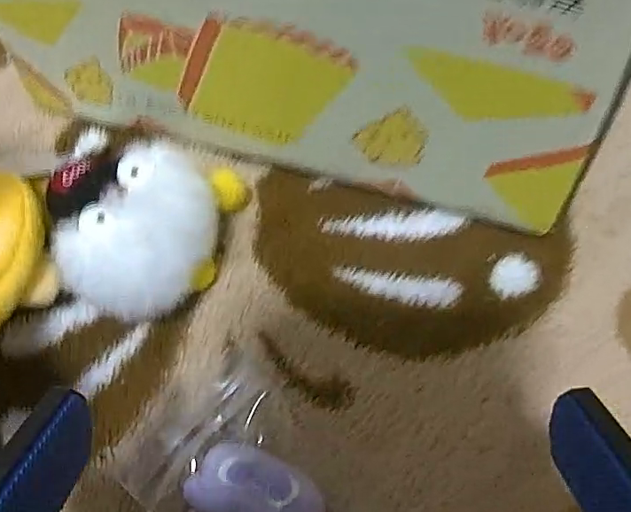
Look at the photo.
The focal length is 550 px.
How far does point [404, 406] lie from the point of view of this shot? [millimetres] Roughly is fine. Just the number.
Answer:
168
Can you tell how far point [192, 19] is from the camera? [millimetres] Roughly is fine. Just the number.
Answer:
160
I need the actual distance from point [621, 212] to point [70, 421], not the on-screen one. [millimetres] Roughly is fine. Just the number.
Answer:
204
What distance separates point [117, 390] from the camera? [millimetres] Roughly is fine. Just the number.
Answer:
177
Could you estimate how far point [470, 103] is from the camera? [millimetres] Roughly is fine. Just the number.
Answer:
152
Please tell me the depth of point [621, 212] as seen from the camera. [millimetres] Roughly is fine. Just the number.
Answer:
196
Which is nearer to the camera, would you say: point [70, 421] or point [208, 121]?
Answer:
point [70, 421]
Checking: how far is point [470, 103] from point [192, 19]? [millimetres] Roughly is fine. Just the number.
Answer:
90
